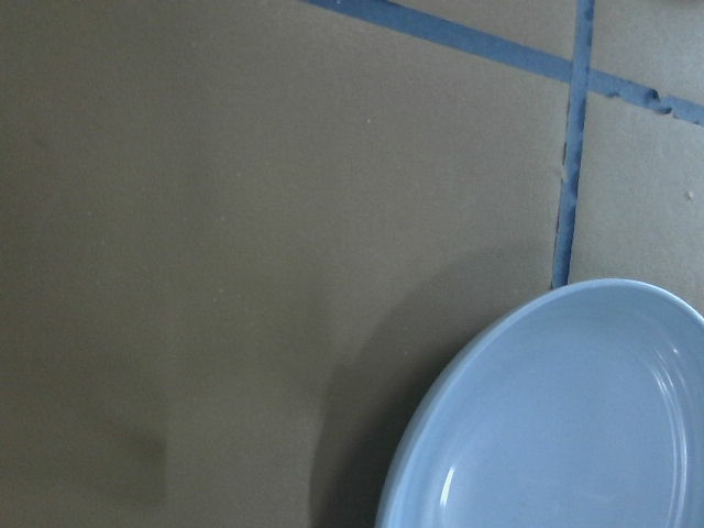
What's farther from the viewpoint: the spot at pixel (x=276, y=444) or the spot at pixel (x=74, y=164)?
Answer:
It would be the spot at pixel (x=276, y=444).
